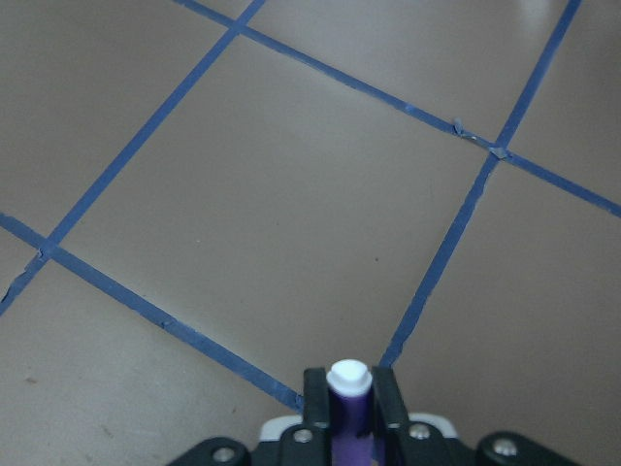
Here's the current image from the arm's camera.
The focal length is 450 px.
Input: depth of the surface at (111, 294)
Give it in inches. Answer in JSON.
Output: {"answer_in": 12.1}
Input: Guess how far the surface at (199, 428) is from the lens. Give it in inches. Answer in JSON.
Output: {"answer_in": 11.0}
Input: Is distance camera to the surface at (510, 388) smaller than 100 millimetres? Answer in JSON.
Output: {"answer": false}
